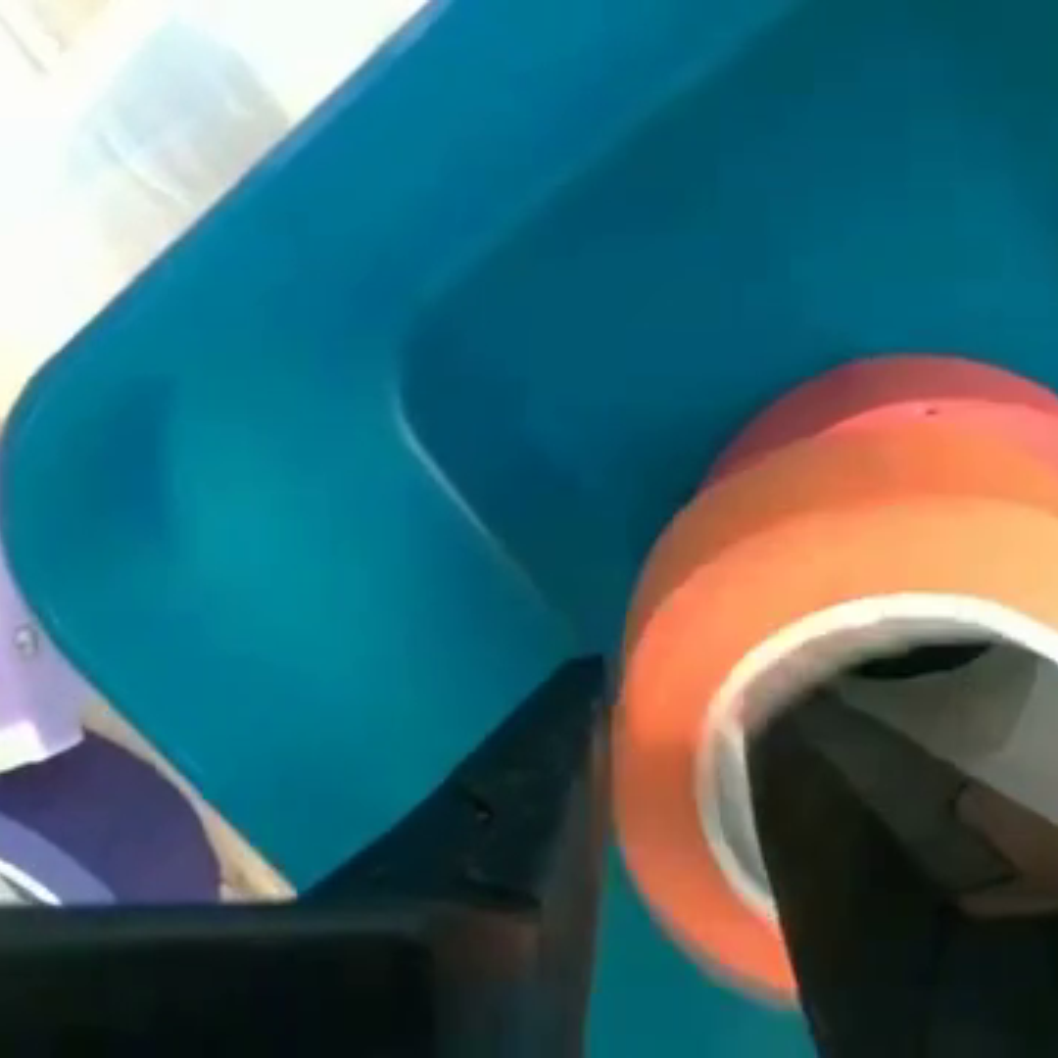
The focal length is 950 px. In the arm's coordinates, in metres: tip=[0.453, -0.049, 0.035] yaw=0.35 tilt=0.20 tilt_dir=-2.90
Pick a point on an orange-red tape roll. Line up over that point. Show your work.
Orange-red tape roll: pixel (930, 636)
Spot straight below the gripper: (690, 688)
Offset right in the image ≈ 0.023 m
Offset up in the image ≈ 0.016 m
Image right, in the arm's axes = (cos(yaw), sin(yaw)) = (cos(0.35), sin(0.35)) = (0.939, 0.343)
Image up, in the arm's axes = (-sin(yaw), cos(yaw)) = (-0.343, 0.939)
Move = offset right × image right + offset up × image up = 0.023 × (0.939, 0.343) + 0.016 × (-0.343, 0.939) = (0.016, 0.023) m
New position = tip + move = (0.453, -0.049) + (0.016, 0.023) = (0.469, -0.026) m
Length of the move = √(0.016² + 0.023²) = 0.028 m
Already lined up (within 0.02 m)? 0.028 ≥ 0.02, so no
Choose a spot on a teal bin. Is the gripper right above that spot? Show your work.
Teal bin: pixel (315, 383)
Spot straight below the gripper: (690, 688)
Offset right in the image ≈ -0.052 m
Offset up in the image ≈ 0.031 m
Image right, in the arm's axes = (cos(yaw), sin(yaw)) = (cos(0.35), sin(0.35)) = (0.939, 0.343)
Image up, in the arm's axes = (-sin(yaw), cos(yaw)) = (-0.343, 0.939)
Move = offset right × image right + offset up × image up = -0.052 × (0.939, 0.343) + 0.031 × (-0.343, 0.939) = (-0.059, 0.011) m
New position = tip + move = (0.453, -0.049) + (-0.059, 0.011) = (0.394, -0.038) m
Length of the move = √((-0.059)² + 0.011²) = 0.060 m
Lined up (within 0.02 m)? 0.060 ≥ 0.02, so no
